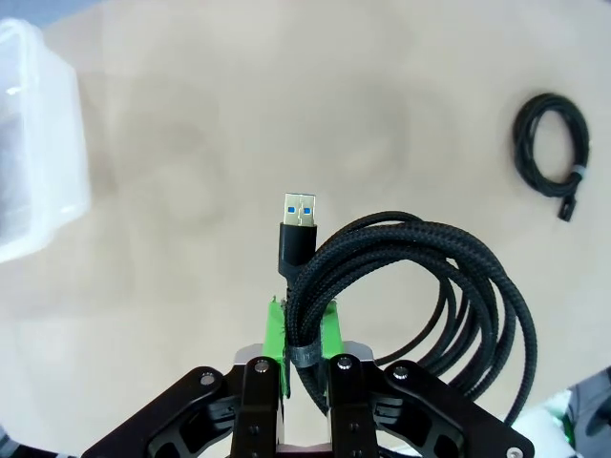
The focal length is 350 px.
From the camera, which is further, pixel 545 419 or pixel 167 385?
pixel 545 419

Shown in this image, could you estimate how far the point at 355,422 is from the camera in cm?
8.0

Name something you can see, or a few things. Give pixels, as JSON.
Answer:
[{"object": "coiled black braided cable", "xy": [420, 286]}]

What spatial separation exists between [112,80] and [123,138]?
0.07 meters

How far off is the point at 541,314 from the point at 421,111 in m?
0.30

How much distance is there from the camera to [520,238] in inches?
13.58

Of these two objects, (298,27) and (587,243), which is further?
(587,243)

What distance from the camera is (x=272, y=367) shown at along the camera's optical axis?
0.10 meters

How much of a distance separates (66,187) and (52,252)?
0.12 meters

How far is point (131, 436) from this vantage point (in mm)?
74

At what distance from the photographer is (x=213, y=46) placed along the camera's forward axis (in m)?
0.30

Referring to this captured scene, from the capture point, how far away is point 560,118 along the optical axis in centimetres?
32.1

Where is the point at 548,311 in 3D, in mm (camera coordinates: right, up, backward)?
(317, -98, -365)

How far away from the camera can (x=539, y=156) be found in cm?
32.9

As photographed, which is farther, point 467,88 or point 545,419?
point 545,419

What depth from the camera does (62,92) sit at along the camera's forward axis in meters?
0.25

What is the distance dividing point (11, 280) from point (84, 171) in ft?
0.64

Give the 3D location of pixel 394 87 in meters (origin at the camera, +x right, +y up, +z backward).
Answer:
(0.089, 0.146, -0.312)
